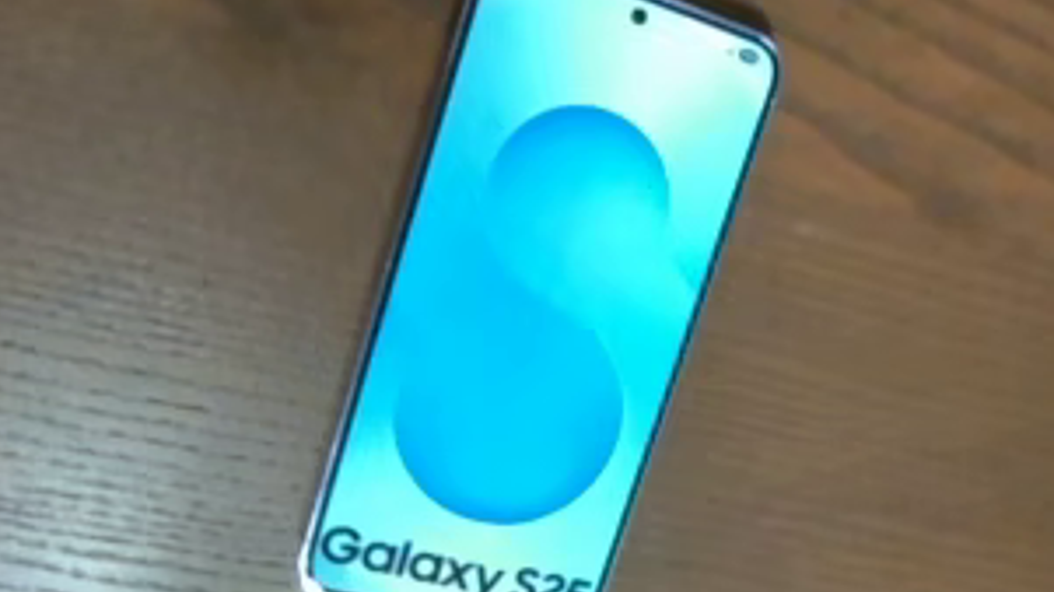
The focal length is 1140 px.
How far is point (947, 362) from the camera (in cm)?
29.1
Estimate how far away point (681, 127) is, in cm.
24.8
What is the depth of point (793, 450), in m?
0.28
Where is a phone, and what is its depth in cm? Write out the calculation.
Position in the image: (607, 96)
Edge pixels: (394, 260), (683, 344)
Apparent span = sqrt((683 - 394)^2 + (344 - 260)^2) = 301 px
Real span ≈ 6.8 cm
Distance from the camera = focal length * real span / apparent span = 1140 * 6.8 / 301 = 25.8 cm
